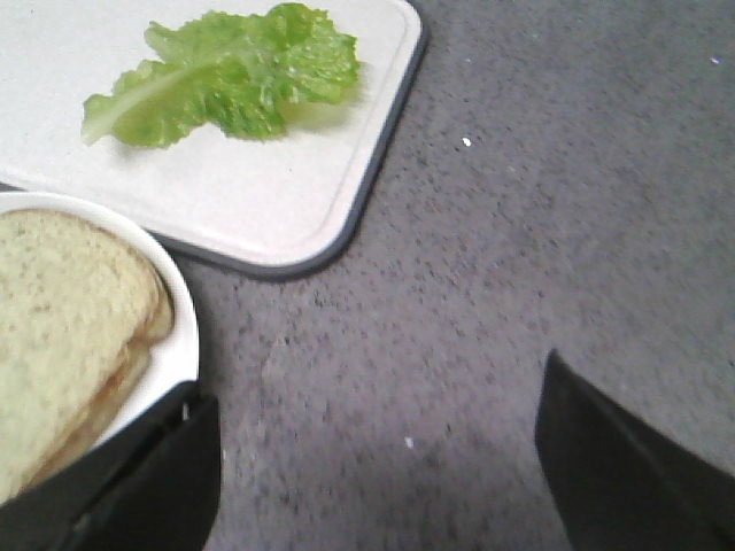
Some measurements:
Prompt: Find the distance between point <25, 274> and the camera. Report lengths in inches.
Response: Approximately 9.8 inches

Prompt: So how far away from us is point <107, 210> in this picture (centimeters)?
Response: Approximately 27.6 centimeters

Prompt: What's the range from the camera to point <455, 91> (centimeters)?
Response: Approximately 37.3 centimeters

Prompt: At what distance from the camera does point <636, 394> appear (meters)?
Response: Approximately 0.272 meters

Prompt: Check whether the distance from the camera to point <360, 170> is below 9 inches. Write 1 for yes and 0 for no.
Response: 0

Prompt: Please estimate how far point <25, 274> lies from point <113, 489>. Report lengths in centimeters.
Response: Approximately 21.0 centimeters

